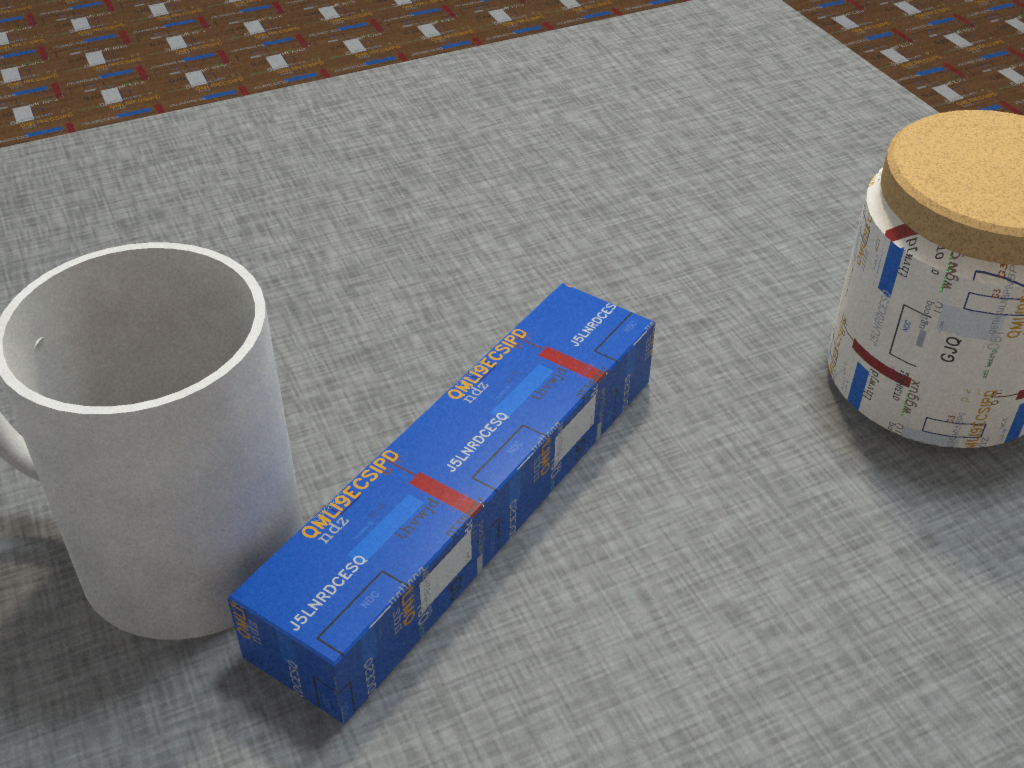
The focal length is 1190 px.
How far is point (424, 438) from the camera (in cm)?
41.9
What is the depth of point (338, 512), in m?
0.394
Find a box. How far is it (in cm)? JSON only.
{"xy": [440, 502], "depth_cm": 39.8}
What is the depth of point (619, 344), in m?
0.457
